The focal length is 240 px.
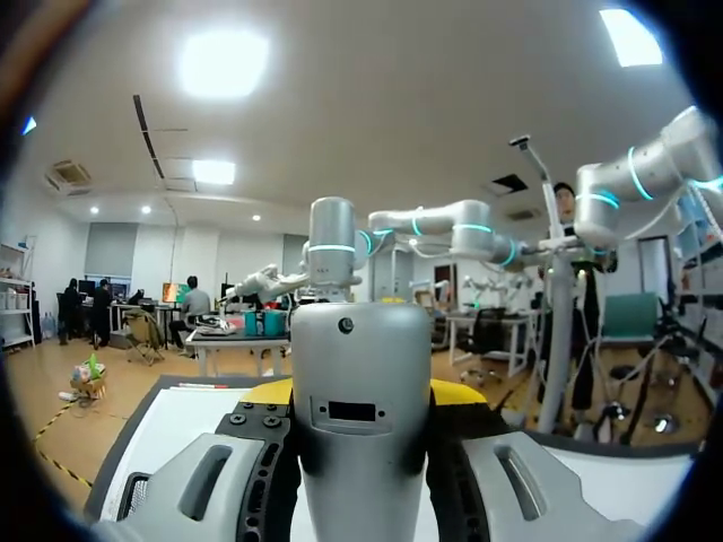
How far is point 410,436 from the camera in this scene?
2.65 inches

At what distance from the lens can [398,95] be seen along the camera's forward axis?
1.520 metres

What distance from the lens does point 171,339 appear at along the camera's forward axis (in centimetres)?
322.4

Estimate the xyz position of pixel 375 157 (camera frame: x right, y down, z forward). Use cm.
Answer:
(9.6, -142.8, 254.2)

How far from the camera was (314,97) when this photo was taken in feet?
5.069

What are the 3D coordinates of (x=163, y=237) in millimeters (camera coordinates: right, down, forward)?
(-4146, -852, 3488)

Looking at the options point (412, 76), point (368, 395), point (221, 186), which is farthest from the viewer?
point (221, 186)

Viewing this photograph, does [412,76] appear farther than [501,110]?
No

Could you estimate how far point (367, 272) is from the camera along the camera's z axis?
4968 millimetres

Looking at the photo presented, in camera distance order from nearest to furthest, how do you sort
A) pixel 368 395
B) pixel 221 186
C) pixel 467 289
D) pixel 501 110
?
pixel 368 395, pixel 501 110, pixel 221 186, pixel 467 289

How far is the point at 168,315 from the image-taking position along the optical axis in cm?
340.0

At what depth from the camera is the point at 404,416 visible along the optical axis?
67 millimetres

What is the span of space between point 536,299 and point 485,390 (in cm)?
289.2

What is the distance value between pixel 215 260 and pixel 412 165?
3.961 m

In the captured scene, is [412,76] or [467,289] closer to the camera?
[412,76]

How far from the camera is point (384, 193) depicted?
11.469 feet

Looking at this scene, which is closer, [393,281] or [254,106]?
[254,106]

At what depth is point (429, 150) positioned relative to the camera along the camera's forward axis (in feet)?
7.616

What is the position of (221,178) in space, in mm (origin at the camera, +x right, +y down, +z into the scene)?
(-2016, -1397, 2662)

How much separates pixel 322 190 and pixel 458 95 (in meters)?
2.433

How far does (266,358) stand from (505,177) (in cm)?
445.2

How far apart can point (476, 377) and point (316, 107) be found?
10.972 feet

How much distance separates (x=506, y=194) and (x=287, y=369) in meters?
4.130
